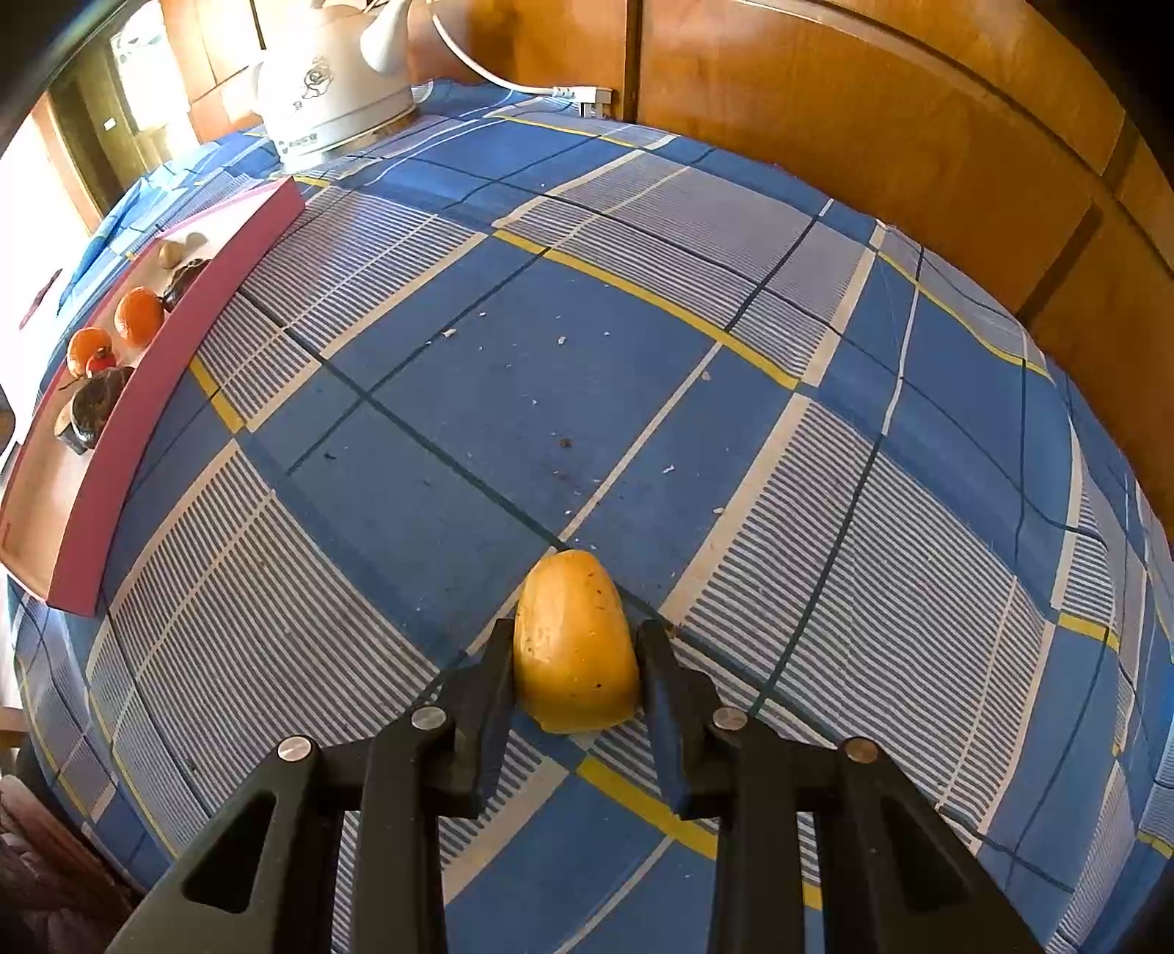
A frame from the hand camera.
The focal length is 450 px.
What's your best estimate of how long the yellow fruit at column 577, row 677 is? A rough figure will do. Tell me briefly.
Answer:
Looks like 0.04m.
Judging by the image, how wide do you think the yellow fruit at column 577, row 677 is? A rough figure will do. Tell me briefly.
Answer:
Probably around 0.03m.
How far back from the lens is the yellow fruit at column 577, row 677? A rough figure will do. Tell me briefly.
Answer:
Estimated at 0.10m.
